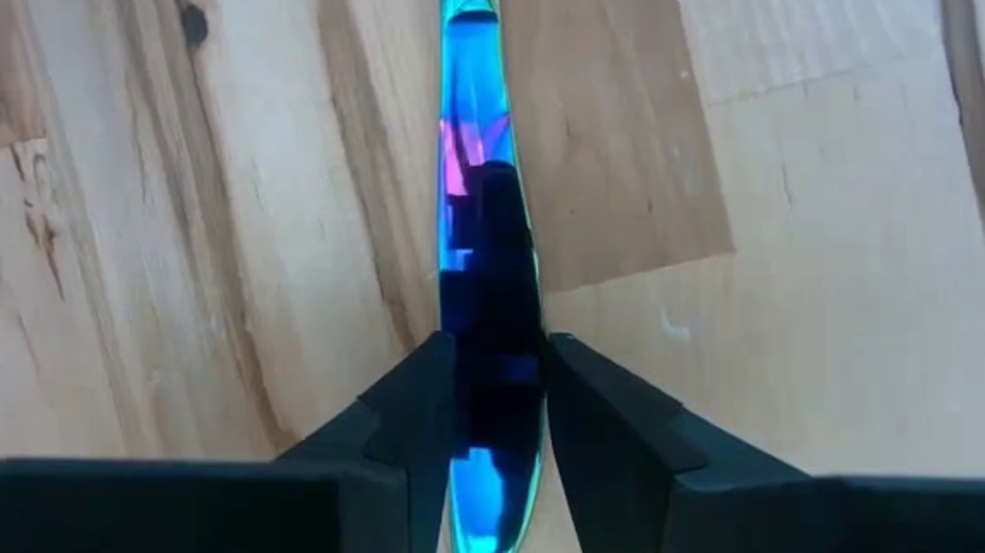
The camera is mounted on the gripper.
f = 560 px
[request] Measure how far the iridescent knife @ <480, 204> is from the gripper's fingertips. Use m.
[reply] 0.030
